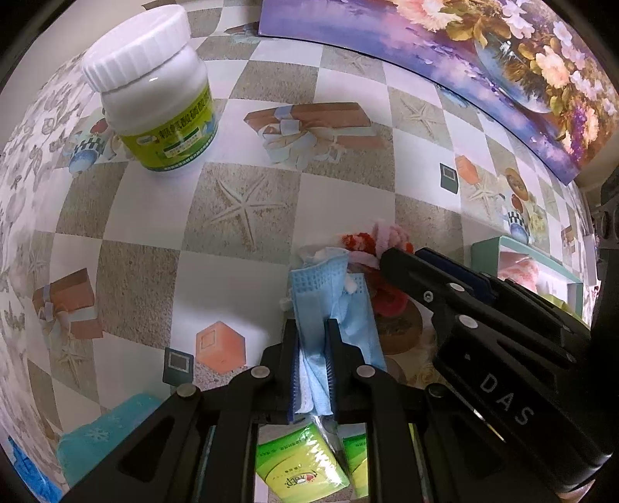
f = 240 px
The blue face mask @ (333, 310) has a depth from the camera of 0.118m.
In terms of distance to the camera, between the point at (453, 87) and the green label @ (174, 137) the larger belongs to the point at (453, 87).
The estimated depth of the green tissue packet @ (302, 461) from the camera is 0.100m.
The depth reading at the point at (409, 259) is 0.110m.
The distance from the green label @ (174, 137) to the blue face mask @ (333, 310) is 0.121m.
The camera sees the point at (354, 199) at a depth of 0.148m.
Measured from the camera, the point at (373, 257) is 0.132m away.
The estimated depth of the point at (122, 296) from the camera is 0.117m.
